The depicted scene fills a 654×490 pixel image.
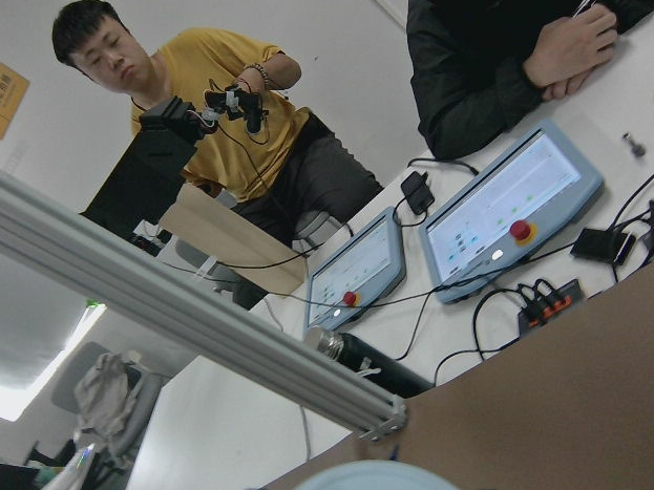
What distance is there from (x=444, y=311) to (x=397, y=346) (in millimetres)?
110

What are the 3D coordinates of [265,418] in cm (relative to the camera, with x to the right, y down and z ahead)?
(-13.8, 38.5, 107.9)

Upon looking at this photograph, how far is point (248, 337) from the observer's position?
0.492m

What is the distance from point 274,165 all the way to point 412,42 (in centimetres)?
65.5

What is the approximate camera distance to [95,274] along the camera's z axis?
442 millimetres

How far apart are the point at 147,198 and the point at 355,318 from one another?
573 mm

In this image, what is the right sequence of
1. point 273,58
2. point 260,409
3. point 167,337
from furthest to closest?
point 273,58 → point 260,409 → point 167,337

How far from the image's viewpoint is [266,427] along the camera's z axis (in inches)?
41.46

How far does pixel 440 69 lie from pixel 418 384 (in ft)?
2.079

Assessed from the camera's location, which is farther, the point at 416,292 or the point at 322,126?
the point at 322,126

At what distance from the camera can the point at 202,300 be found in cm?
47.4

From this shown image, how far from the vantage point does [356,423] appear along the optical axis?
0.587 metres

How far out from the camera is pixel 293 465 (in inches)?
35.71

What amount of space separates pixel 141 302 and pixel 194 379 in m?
1.188

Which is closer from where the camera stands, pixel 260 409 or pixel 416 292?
pixel 416 292

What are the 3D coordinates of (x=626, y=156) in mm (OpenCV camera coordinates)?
(420, -124, 678)

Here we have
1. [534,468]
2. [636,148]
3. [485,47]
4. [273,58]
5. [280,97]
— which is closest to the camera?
[534,468]

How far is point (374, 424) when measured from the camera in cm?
58.6

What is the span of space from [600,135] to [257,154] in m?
1.029

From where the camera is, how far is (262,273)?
1280 mm

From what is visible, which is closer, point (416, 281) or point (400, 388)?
point (400, 388)

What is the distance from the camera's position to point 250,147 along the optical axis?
1.524m

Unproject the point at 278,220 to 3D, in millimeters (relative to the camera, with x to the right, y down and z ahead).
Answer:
(-162, -81, 1632)
